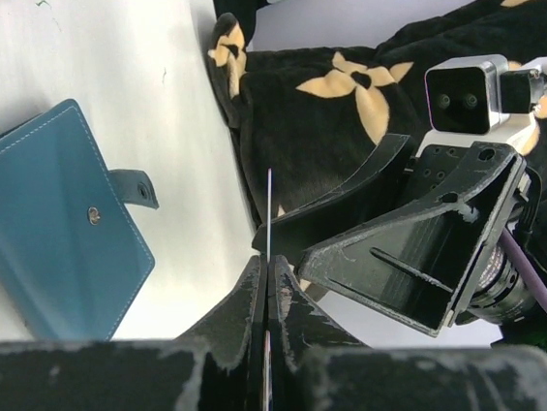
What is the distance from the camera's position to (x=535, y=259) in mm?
259

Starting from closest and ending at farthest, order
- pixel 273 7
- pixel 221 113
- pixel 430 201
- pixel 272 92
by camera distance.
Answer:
pixel 430 201
pixel 221 113
pixel 272 92
pixel 273 7

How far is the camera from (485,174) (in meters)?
0.20

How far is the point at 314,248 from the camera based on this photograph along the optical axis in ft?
0.57

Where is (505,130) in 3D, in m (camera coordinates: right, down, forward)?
(0.133, -0.043, 0.239)

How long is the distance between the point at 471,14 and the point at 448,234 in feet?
1.68

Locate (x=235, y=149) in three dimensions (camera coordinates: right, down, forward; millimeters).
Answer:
(-47, -68, 518)

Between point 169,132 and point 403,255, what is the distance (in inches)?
8.75

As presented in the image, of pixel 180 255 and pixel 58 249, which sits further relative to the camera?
pixel 180 255

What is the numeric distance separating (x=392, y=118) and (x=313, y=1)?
37.8cm

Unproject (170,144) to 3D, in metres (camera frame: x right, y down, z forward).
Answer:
(-0.084, -0.049, 0.342)

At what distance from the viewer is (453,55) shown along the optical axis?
0.53m

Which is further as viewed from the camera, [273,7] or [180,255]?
[273,7]

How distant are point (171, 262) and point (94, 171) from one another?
12.3cm

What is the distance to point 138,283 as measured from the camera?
228 millimetres

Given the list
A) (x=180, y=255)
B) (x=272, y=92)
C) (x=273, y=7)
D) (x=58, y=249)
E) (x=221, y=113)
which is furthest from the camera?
(x=273, y=7)

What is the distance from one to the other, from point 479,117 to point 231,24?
290 millimetres

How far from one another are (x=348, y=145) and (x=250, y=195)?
0.455 ft

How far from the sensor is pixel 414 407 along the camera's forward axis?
0.097 feet

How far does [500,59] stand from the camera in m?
0.23

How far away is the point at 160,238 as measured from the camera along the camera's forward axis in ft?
0.99

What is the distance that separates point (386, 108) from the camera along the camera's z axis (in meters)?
0.51

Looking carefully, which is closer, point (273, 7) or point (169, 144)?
point (169, 144)
